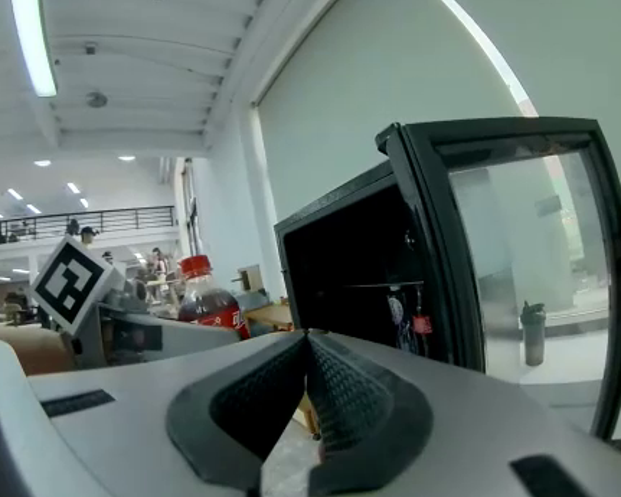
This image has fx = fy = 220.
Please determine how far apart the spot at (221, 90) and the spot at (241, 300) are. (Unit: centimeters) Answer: ~221.8 centimeters
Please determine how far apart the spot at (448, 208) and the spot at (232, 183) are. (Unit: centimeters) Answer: ~228.7 centimeters
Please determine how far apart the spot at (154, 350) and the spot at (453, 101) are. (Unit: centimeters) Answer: ~117.7 centimeters
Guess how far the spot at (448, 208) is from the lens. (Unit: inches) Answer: ~6.4 inches
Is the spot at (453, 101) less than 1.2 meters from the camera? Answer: yes
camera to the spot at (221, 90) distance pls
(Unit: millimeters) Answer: ~1930 millimeters
